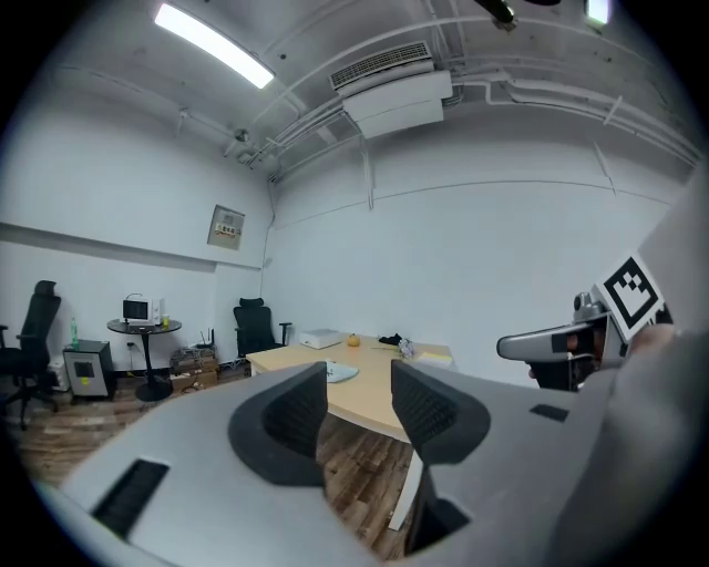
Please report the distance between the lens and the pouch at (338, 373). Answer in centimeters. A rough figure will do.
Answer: That's 64 cm.
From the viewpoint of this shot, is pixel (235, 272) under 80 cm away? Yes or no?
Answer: no
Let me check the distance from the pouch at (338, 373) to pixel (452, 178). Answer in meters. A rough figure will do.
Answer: Approximately 1.73 m.
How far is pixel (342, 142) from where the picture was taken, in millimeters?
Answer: 1705 mm, roughly.
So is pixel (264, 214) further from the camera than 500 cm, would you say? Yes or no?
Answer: no
